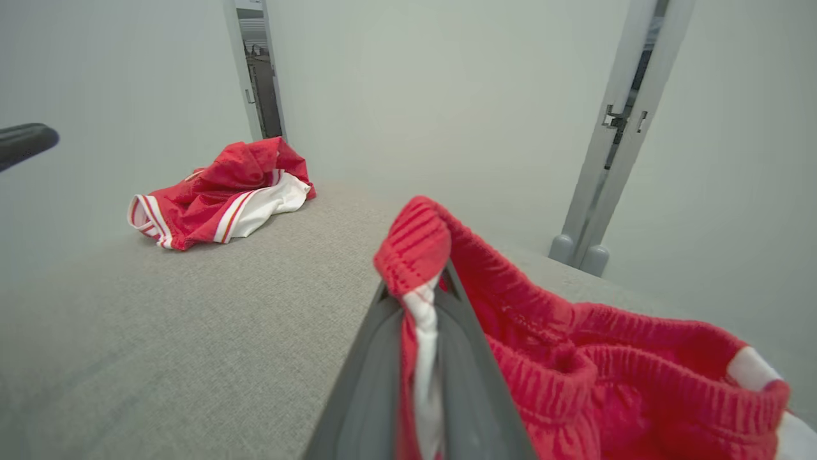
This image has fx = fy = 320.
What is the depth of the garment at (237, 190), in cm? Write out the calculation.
True size ≈ 21.6 cm
Edge pixels: (151, 237), (300, 157)
Apparent size = √((300 − 151)² + (237 − 157)²) = 169 px
Distance from the camera = focal length × true size / apparent size = 320 × 21.6 / 169 = 40.9 cm
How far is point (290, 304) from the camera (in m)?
0.283
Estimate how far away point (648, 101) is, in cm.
49.0
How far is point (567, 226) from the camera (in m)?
0.645
